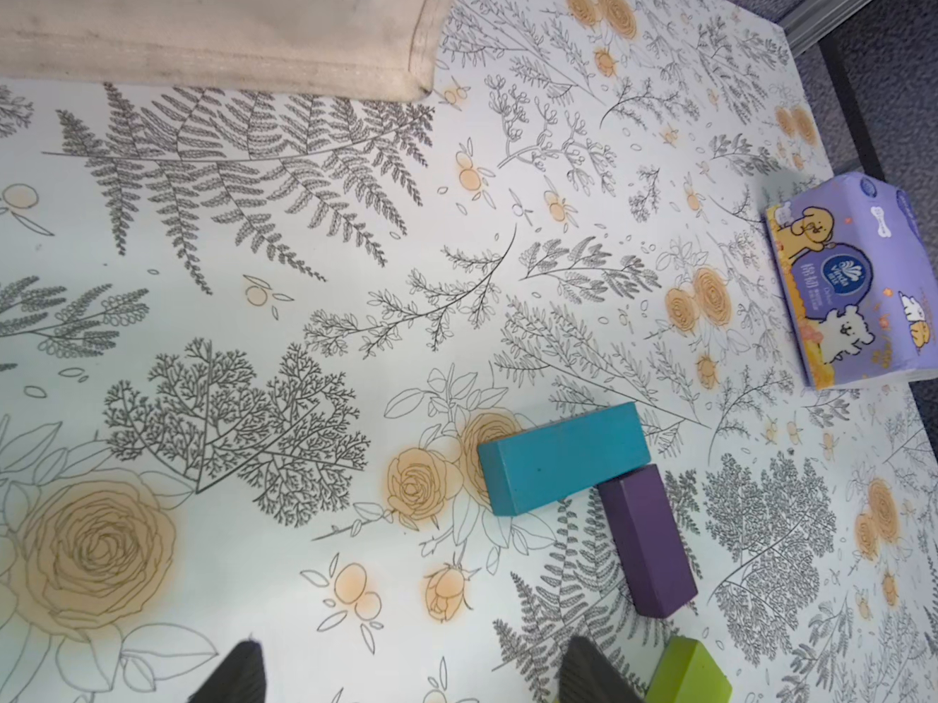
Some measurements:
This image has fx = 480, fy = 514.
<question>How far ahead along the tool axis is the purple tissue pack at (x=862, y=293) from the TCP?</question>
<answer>25.2 centimetres</answer>
